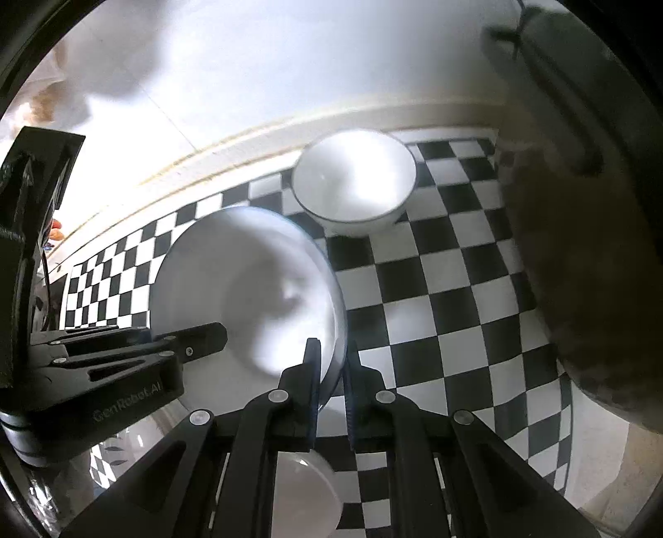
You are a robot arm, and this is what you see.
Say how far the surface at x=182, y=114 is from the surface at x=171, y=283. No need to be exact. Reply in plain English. Between the surface at x=182, y=114 and the surface at x=171, y=283, the distance is 245 mm.
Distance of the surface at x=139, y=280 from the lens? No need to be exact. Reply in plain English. Looking through the camera, the surface at x=139, y=280 is about 297 mm away.
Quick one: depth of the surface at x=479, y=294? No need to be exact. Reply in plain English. From the look of it, the surface at x=479, y=294 is 201 mm from the camera.
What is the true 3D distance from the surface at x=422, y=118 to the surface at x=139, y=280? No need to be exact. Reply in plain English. Going straight from the surface at x=422, y=118 to the surface at x=139, y=280 covers 451 mm.
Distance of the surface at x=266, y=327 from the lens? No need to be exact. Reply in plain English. Seen from the camera, the surface at x=266, y=327 lies at a depth of 161 mm.
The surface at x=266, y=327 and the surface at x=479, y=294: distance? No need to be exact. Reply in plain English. The 3D distance between the surface at x=266, y=327 and the surface at x=479, y=294 comes to 181 mm.
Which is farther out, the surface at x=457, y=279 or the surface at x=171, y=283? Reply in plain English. As for the surface at x=457, y=279 and the surface at x=171, y=283, the farther away is the surface at x=457, y=279.
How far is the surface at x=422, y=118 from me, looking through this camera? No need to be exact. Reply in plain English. The surface at x=422, y=118 sits 267 mm from the camera.
